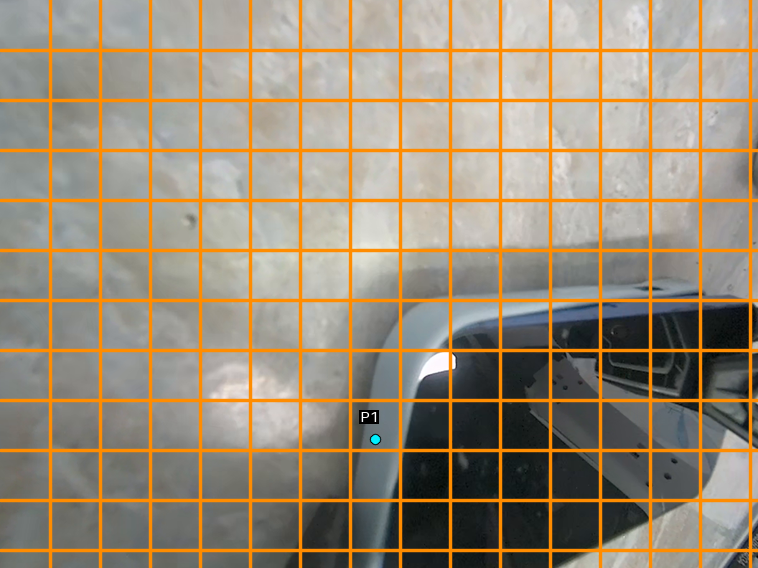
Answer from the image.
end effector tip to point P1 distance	1.8 cm
